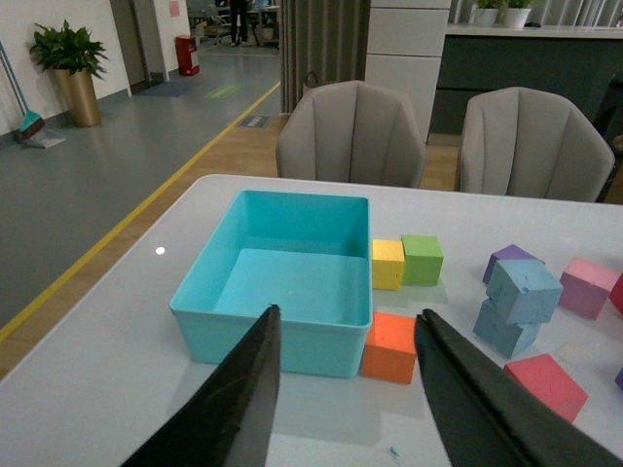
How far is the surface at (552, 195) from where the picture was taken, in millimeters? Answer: 1048 mm
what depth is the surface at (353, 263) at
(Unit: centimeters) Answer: 69.6 cm
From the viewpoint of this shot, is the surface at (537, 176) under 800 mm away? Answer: no
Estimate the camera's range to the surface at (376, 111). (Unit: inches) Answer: 40.2 in
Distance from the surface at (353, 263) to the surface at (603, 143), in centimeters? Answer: 77.0 cm
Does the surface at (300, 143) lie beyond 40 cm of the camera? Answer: yes
